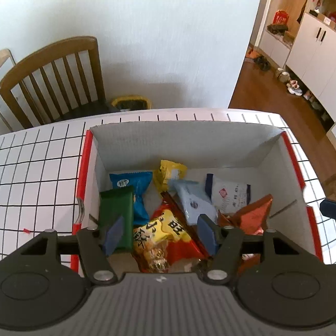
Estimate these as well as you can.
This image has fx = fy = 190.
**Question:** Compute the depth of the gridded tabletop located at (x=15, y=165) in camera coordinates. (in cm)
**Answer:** 30.7

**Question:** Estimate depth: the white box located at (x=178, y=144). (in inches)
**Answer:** 10.5

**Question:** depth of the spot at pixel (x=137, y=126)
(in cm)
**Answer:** 23.3

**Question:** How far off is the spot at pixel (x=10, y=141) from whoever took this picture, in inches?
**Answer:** 13.2

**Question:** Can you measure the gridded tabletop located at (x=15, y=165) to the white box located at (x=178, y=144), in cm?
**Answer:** 33.1

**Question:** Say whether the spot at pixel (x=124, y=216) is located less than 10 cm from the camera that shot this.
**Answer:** No

